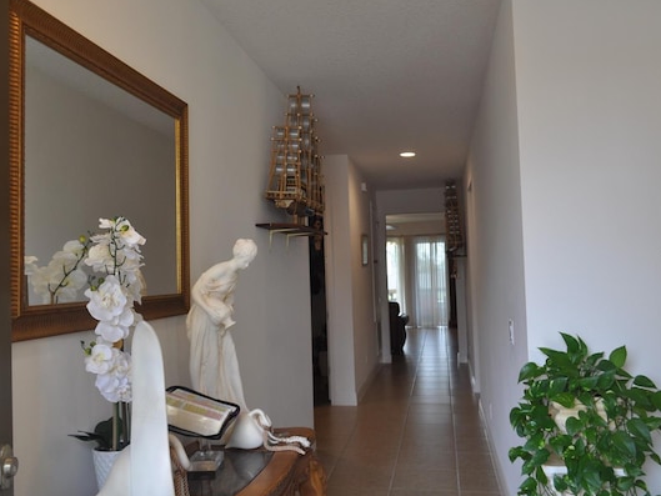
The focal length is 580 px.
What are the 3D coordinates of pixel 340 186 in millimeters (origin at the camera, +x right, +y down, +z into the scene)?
(103, -648, 6127)

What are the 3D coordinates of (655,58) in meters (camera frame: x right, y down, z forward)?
(1.22, -0.72, 2.23)

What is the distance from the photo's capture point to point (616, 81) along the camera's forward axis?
2241 millimetres

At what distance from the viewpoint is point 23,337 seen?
4.54 ft

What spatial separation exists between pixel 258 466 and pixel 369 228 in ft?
20.7

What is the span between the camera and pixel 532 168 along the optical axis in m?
2.28

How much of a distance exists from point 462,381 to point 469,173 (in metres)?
2.79

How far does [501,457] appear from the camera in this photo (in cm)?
363

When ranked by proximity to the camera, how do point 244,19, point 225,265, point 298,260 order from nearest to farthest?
point 225,265 < point 244,19 < point 298,260

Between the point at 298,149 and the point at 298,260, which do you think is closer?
the point at 298,149

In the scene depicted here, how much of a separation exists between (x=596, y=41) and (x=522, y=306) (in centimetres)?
106

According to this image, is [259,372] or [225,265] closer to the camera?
[225,265]

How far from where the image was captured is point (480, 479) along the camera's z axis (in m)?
3.79

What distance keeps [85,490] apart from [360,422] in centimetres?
394

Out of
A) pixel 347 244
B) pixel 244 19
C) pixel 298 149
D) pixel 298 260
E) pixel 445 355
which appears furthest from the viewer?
pixel 445 355

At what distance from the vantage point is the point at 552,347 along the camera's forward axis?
7.37 feet

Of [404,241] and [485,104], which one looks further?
[404,241]

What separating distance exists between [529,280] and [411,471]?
2196 mm

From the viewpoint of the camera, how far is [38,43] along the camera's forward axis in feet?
4.89

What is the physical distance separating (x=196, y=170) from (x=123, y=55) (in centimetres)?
63

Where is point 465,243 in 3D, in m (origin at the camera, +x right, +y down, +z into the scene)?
(1.73, -0.06, 7.49)

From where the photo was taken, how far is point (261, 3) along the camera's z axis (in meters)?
2.60

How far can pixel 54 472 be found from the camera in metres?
1.50
